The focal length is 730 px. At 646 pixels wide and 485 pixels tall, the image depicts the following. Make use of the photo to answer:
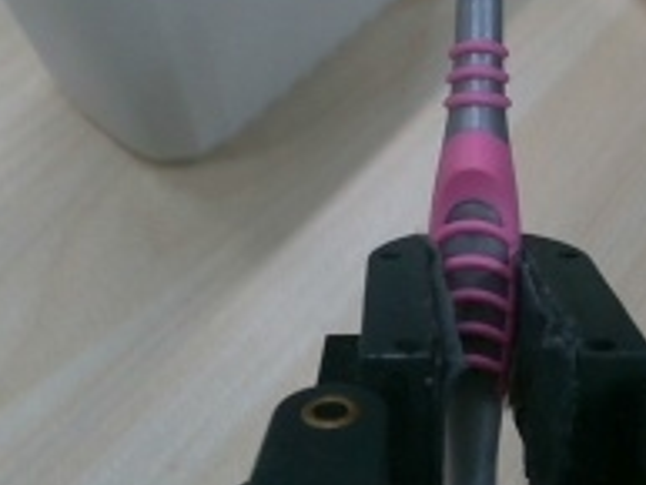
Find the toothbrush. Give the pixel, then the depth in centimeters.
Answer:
(476, 202), 9.6 centimeters

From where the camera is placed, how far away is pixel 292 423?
0.065 m

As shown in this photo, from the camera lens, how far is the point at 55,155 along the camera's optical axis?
235 millimetres

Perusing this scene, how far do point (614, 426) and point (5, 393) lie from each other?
6.88 inches

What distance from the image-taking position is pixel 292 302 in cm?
21.0

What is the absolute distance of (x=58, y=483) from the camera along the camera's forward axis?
19.1 cm

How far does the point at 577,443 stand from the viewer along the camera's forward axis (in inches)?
2.73

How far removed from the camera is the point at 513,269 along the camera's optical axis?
0.093 meters

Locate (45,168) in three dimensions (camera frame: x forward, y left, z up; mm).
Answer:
(233, 83, 22)

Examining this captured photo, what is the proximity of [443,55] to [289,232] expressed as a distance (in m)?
0.086

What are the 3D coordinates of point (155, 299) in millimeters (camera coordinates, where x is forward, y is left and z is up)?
(212, 46, -16)

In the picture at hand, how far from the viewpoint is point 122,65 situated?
0.626 feet

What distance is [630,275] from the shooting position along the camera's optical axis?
0.209m

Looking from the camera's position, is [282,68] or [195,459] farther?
[282,68]

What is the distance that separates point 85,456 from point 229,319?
0.164 ft

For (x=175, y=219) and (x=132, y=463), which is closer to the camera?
(x=132, y=463)

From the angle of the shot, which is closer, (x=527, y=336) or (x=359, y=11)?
(x=527, y=336)

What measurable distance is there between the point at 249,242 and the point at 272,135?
39 mm
